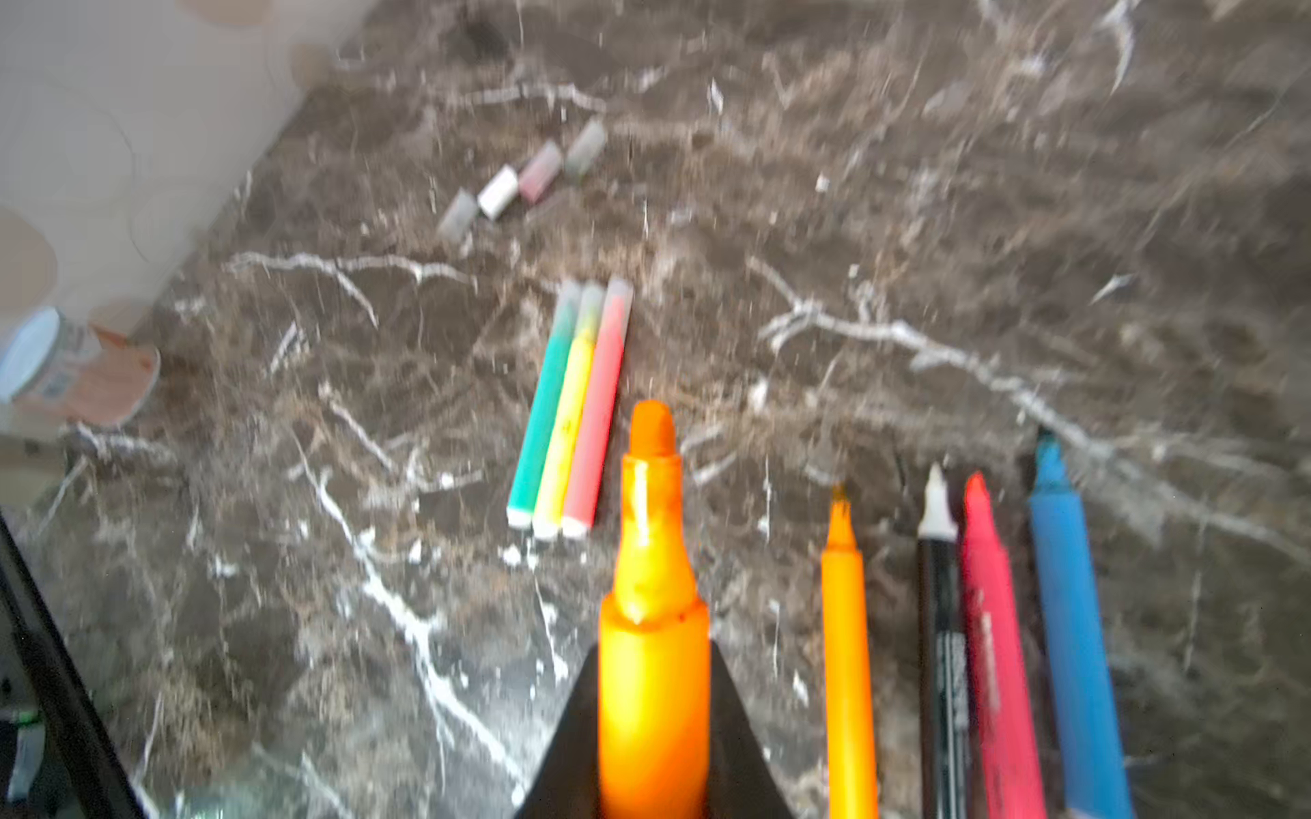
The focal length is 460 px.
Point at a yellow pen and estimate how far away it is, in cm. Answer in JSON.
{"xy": [548, 513], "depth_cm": 22.6}
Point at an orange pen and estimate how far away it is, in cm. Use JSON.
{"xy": [653, 721], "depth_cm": 6.1}
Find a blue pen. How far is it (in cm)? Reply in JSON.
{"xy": [1067, 584], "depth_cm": 15.6}
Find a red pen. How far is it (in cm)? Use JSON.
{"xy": [1012, 777], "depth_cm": 14.3}
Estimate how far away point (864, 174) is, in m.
0.250
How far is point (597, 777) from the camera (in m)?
0.064
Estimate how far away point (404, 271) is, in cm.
34.5
